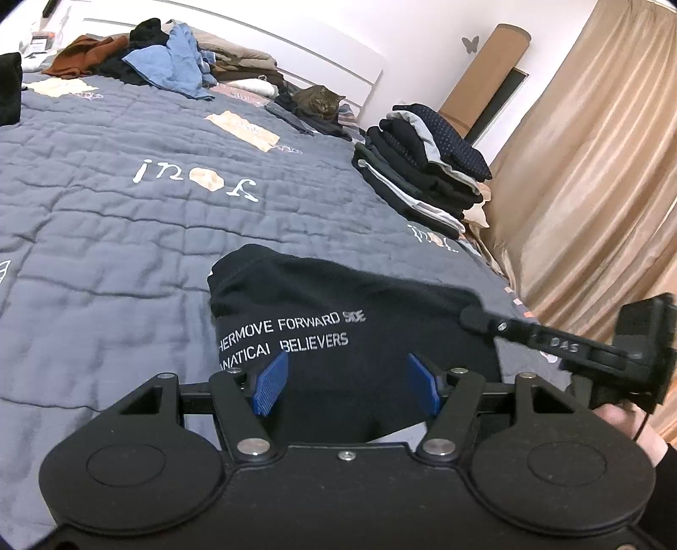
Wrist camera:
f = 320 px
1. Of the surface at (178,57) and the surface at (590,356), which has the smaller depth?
surface at (590,356)
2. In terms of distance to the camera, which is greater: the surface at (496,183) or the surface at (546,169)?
surface at (496,183)
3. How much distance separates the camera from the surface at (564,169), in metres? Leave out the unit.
1.2
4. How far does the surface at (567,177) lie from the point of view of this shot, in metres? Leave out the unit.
1.2
